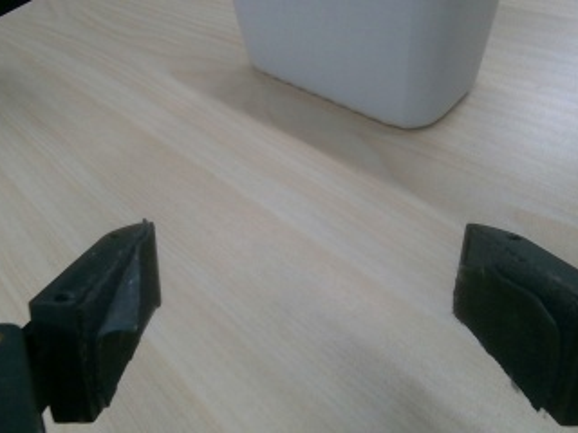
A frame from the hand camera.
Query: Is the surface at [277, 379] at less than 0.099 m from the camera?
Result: no
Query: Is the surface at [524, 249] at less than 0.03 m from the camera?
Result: no
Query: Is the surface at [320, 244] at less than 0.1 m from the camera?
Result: no
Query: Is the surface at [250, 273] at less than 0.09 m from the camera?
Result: no
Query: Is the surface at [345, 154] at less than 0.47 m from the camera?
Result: yes
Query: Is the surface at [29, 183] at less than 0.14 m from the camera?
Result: no
